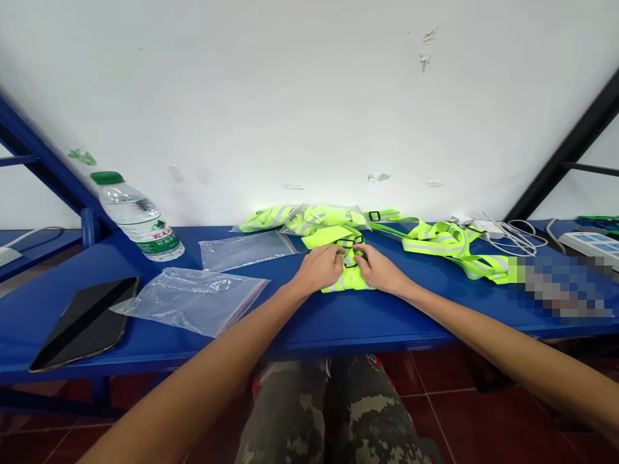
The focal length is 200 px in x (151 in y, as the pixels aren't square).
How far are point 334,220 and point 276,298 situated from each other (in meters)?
0.27

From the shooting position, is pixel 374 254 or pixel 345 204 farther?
pixel 345 204

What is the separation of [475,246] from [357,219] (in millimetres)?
348

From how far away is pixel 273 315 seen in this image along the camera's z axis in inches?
10.48

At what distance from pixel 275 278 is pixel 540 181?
0.74 m

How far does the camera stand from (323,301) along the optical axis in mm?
344

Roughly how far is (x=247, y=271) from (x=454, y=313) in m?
0.35

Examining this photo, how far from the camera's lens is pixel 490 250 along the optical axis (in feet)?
1.51

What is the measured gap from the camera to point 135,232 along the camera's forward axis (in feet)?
1.32

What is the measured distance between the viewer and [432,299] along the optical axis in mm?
258

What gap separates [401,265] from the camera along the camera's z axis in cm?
46.7

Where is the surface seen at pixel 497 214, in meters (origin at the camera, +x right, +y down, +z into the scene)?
(0.587, -0.075, 0.554)

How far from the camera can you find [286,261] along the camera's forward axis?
0.44m

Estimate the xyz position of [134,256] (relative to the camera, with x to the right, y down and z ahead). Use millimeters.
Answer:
(-501, 95, 672)

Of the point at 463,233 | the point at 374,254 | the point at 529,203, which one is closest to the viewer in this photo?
the point at 374,254

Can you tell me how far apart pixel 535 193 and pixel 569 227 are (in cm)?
25.4

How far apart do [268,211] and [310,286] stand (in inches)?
10.84

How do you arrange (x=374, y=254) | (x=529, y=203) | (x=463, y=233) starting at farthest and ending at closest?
(x=529, y=203)
(x=463, y=233)
(x=374, y=254)

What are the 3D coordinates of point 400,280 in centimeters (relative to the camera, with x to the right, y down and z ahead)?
(14.4, 10.1, 30.1)

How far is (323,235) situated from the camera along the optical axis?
1.438ft

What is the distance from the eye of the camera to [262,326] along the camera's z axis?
0.25 metres
